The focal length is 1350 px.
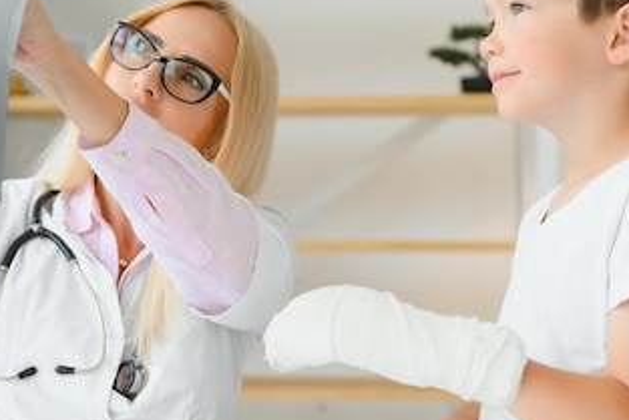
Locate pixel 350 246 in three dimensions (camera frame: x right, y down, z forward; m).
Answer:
(0.09, 0.09, 3.33)

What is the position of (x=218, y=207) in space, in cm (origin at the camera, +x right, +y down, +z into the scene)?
(-10, 0, 140)

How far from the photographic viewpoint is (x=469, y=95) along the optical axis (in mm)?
3331

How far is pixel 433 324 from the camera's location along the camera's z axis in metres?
1.05

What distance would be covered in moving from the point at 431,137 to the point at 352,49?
1.09 feet

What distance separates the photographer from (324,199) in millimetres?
3678

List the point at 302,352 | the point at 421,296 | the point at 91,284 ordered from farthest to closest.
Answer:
the point at 421,296 > the point at 91,284 > the point at 302,352

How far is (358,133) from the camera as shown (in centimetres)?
378

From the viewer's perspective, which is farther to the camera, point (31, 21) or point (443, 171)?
point (443, 171)

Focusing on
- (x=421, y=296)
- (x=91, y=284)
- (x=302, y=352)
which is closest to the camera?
(x=302, y=352)

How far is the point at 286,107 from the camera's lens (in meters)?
3.35

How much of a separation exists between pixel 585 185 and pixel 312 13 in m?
2.57

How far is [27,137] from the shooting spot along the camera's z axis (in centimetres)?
380

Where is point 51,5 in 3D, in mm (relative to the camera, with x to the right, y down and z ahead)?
(-753, -587, 3810)

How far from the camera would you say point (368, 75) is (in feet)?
12.5

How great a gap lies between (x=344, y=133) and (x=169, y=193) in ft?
8.09

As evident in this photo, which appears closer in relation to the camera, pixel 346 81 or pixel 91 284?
pixel 91 284

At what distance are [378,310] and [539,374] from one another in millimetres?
139

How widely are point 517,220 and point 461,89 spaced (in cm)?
47

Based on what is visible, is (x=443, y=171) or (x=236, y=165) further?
(x=443, y=171)

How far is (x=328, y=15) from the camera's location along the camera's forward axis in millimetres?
3802

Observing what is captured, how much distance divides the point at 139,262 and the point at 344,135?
87.8 inches

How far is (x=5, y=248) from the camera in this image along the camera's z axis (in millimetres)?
1591
